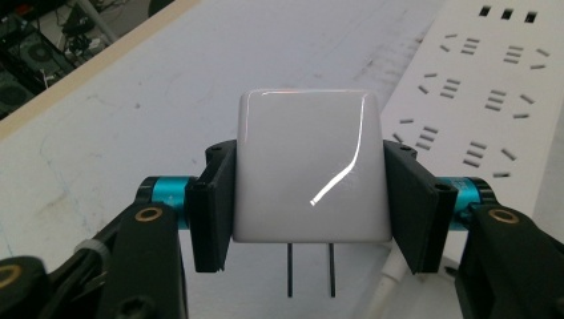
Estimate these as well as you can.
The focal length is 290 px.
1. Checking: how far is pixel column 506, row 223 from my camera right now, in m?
About 0.065 meters.
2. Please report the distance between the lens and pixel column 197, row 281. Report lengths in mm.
It's roughly 178 millimeters from the lens.
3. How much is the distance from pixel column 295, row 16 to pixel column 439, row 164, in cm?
Around 22.3 centimeters, point to point.
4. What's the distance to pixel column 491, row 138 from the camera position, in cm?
It's roughly 15.7 centimeters from the lens.
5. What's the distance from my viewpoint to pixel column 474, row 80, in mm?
Roughly 179 millimeters from the viewpoint.
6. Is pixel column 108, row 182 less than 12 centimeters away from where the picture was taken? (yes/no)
no
